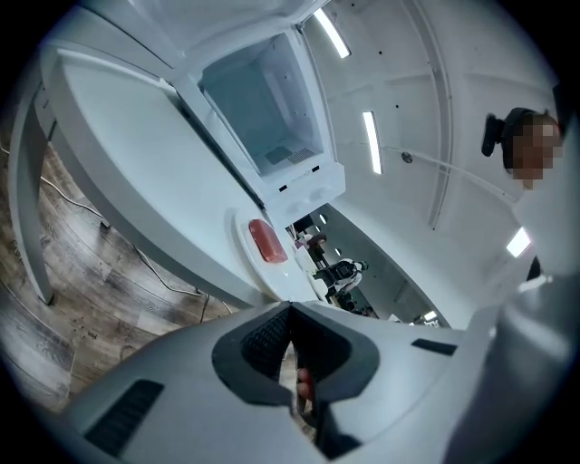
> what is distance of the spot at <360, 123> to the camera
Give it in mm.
2724 mm
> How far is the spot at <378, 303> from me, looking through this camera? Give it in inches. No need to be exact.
155 in
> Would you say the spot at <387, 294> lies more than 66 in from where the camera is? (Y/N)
Y
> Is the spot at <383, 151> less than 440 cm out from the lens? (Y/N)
Y
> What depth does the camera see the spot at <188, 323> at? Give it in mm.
625 mm
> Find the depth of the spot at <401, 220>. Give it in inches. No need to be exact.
107 in
